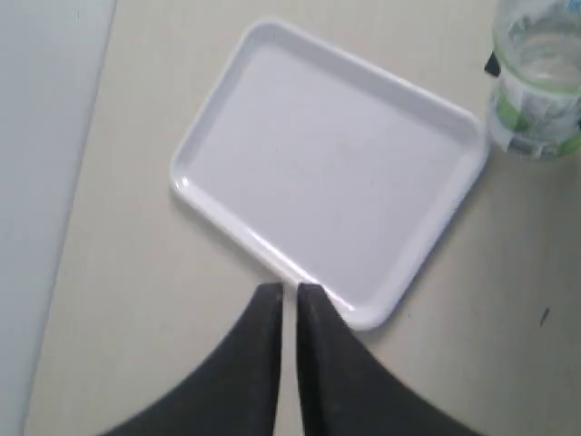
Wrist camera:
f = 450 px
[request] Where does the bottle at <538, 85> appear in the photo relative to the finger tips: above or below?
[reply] The bottle at <538, 85> appears above the finger tips in the photo.
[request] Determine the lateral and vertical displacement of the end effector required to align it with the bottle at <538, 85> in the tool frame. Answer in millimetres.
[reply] Move 129 mm right and 44 mm up.
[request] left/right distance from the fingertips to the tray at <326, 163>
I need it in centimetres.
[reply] Just about 3.3 cm right.
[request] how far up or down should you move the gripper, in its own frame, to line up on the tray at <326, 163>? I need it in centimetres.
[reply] Move 4.1 cm down.
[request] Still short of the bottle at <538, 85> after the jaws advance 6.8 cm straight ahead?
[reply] Yep.
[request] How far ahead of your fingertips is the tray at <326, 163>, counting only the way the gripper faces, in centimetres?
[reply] About 28.8 cm, forward only.
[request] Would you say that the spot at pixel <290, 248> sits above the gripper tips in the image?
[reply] Yep.
